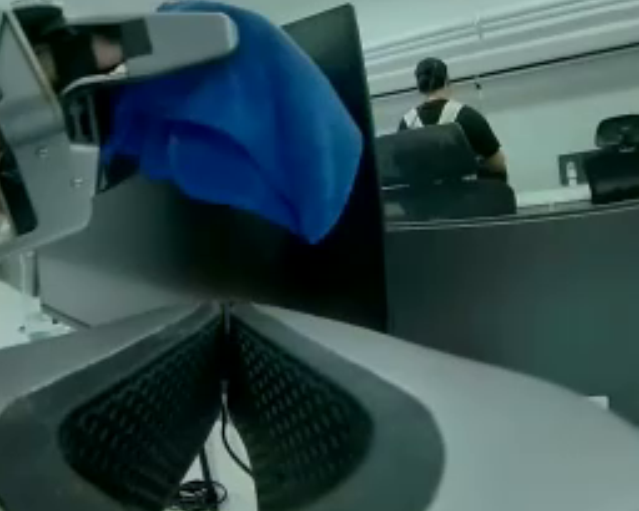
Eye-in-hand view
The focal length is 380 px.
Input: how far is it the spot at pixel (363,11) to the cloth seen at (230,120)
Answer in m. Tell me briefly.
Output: Best guess: 3.56 metres.
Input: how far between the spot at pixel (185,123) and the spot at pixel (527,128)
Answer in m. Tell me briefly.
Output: Around 3.78 metres.
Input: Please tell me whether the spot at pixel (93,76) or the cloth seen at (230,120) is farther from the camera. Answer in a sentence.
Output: It would be the cloth seen at (230,120).
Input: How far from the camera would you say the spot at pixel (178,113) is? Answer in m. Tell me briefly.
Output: About 0.18 metres.
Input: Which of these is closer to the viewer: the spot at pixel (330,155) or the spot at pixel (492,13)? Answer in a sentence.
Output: The spot at pixel (330,155) is closer.
